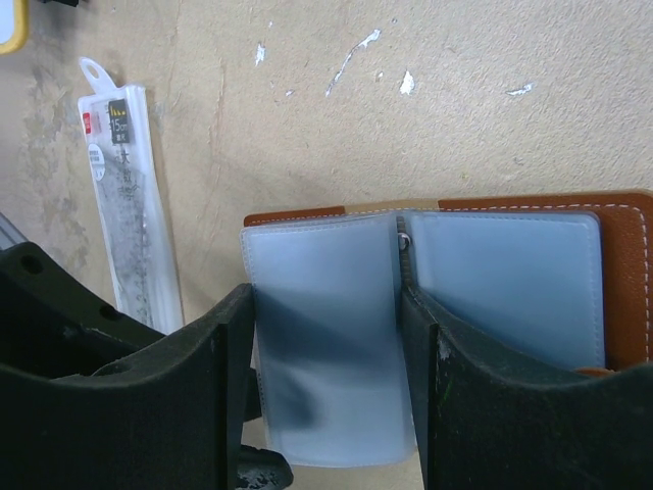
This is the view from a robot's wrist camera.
Could you check which is nearer to the camera, the surface at (60, 138) or the surface at (51, 310)? Answer in a sentence. The surface at (51, 310) is in front.
So how much further back is the surface at (268, 294) than the surface at (487, 347), then, in meters? Round it. Tell me briefly. 0.06 m behind.
What distance is there between the surface at (60, 138) and the surface at (268, 294), in meters? Round it. Answer in a sentence. It's about 0.26 m.
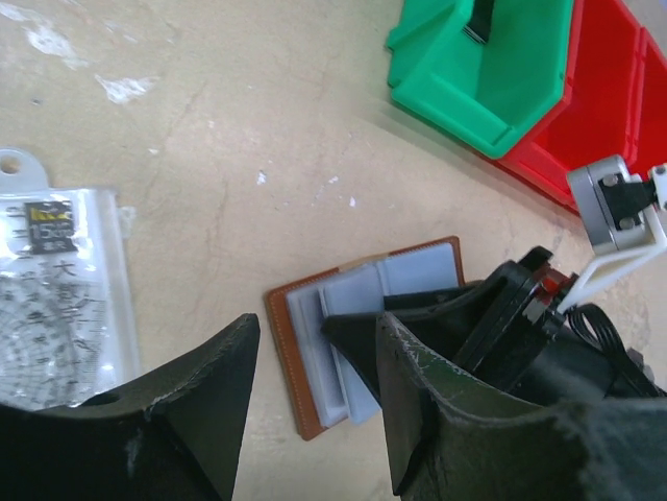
Could you check which is nearer to the camera, the surface at (230, 139) or the surface at (500, 125)? Answer in a sentence. The surface at (230, 139) is in front.
So how much further back is the surface at (300, 281) than the surface at (116, 227), then, in meters? Round it. Tell me briefly. 0.06 m behind.
What distance is there between the surface at (500, 125) and the surface at (116, 227), in meters? Round it. Answer in a sentence. It's about 0.28 m.
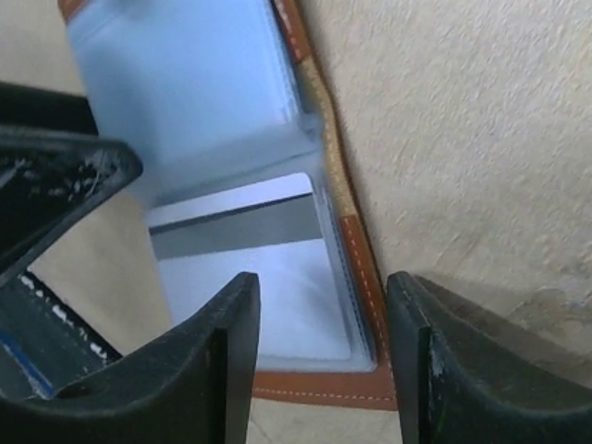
What distance is there between the surface at (538, 201) and the surface at (349, 162), in meters? Round it. Answer in a sentence. It's about 0.05 m.
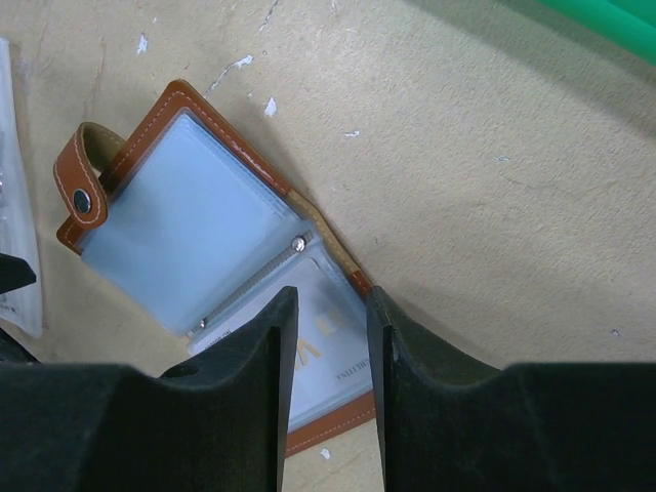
What distance is there between the surface at (393, 261) and the surface at (157, 87), in meters? Round it. Answer in a sentence. It's about 0.13 m.
